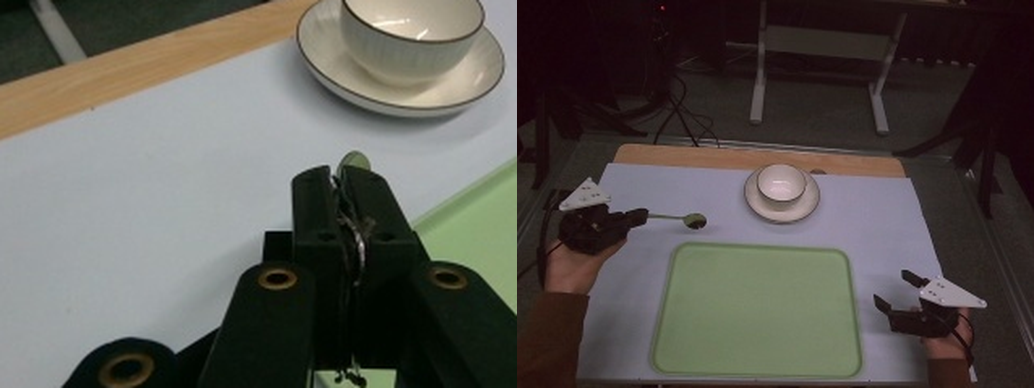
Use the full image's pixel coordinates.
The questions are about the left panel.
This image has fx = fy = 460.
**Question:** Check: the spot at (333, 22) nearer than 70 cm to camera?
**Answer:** Yes

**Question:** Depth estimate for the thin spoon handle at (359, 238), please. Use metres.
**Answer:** 0.086 m

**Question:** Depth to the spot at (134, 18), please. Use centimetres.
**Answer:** 164.9 cm

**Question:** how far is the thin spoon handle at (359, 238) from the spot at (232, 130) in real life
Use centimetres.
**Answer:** 28.7 cm

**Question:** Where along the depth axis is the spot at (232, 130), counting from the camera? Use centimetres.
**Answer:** 36.4 cm

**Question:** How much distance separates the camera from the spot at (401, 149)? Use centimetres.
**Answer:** 35.3 cm

